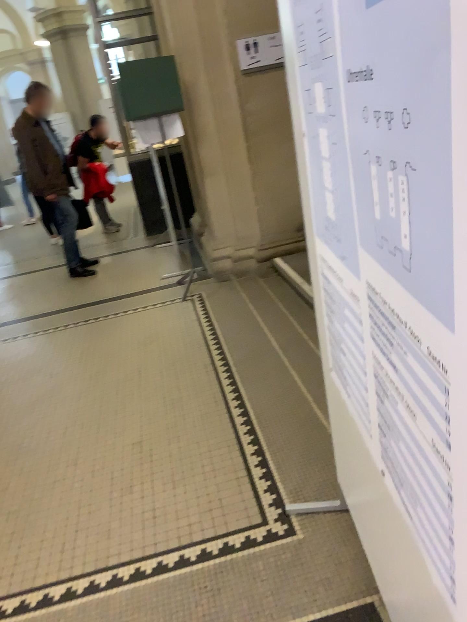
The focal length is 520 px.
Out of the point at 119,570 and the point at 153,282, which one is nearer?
the point at 119,570

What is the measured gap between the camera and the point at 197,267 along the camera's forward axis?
495 cm

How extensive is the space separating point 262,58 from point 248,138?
586mm

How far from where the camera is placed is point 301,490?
2.00 m

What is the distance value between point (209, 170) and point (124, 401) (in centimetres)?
232

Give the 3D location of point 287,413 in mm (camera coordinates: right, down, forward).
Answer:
(256, 505, 2520)

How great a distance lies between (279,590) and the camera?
64.2 inches

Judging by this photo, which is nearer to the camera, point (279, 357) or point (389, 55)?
point (389, 55)

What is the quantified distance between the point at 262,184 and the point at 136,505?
287cm

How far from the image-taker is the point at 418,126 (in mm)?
544

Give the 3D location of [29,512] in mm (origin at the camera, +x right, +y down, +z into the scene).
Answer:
(-865, 859, 2188)

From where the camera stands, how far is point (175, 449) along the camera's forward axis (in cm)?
241

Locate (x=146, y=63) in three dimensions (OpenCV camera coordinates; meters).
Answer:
(-0.66, -1.84, 3.88)

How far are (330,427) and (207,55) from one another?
131 inches

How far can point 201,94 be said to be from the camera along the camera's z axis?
417 cm

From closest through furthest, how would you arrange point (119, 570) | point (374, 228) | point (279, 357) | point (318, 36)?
1. point (374, 228)
2. point (318, 36)
3. point (119, 570)
4. point (279, 357)

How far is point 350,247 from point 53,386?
2.70 m

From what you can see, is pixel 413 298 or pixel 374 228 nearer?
pixel 413 298

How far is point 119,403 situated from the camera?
9.49 ft

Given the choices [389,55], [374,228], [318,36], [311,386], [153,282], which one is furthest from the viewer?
[153,282]

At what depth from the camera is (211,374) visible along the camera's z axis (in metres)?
3.01

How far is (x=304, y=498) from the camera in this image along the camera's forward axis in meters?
1.97

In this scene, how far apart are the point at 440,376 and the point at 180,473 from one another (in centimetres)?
180
